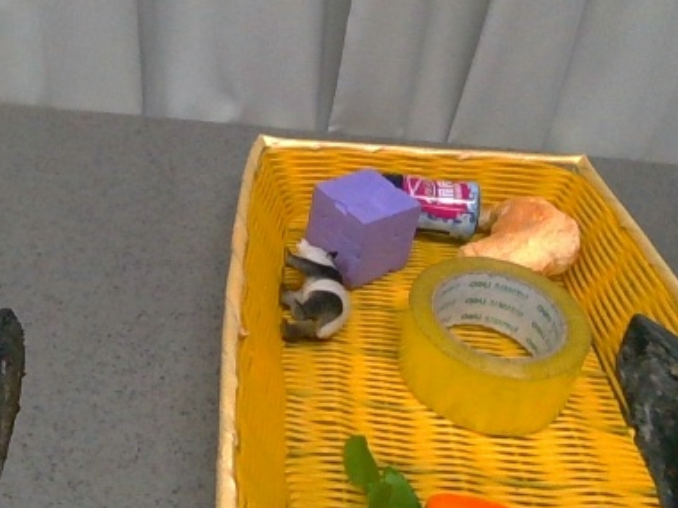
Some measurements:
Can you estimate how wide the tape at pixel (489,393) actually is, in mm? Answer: Approximately 100 mm.
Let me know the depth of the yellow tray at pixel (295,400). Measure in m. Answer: 0.437 m or so.
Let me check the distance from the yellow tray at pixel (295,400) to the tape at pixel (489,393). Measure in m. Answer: It comes to 0.114 m.
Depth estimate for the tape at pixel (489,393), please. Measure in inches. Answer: The depth is 16.1 in.
